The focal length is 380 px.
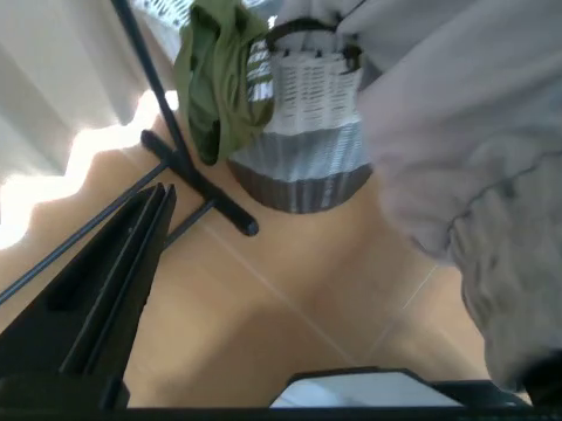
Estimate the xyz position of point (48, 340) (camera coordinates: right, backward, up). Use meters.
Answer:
(-0.077, -0.128, -0.043)

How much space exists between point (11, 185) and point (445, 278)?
102.8 centimetres

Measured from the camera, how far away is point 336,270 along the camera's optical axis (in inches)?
34.03

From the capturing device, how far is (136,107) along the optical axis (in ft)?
3.339

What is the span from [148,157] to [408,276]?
2.350 ft

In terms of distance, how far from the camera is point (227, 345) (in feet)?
2.650

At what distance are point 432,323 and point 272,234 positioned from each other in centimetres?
40.2

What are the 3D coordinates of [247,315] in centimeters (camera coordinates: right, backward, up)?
(-7.1, -83.5, -22.8)

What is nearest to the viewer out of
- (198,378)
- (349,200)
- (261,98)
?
(261,98)

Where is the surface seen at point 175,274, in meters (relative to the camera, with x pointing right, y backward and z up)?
(-0.241, -0.880, -0.146)

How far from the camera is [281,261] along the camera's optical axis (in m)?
0.885

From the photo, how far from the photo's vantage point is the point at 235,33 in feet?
1.556

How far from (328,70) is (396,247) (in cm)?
49.1

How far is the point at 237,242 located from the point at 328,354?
0.323 metres

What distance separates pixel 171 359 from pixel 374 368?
458mm

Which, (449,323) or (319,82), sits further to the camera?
(449,323)

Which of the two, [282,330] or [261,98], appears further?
[282,330]

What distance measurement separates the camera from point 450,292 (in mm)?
836

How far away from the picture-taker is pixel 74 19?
76.1 centimetres

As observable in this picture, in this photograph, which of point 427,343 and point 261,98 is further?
point 427,343

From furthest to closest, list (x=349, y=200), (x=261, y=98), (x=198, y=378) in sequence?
1. (x=349, y=200)
2. (x=198, y=378)
3. (x=261, y=98)

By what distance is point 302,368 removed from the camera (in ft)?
2.554

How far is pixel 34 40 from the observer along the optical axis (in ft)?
2.435
